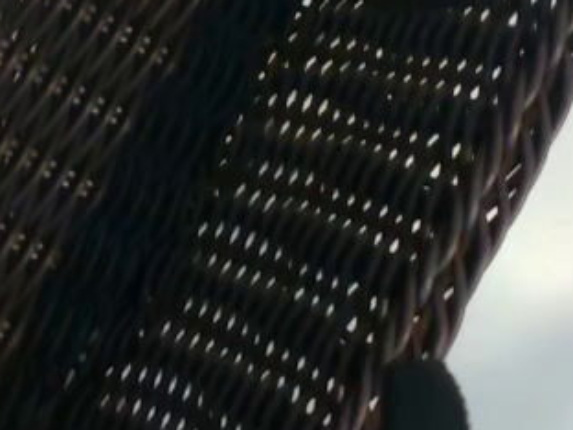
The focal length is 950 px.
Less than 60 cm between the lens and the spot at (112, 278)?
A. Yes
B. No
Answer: A.
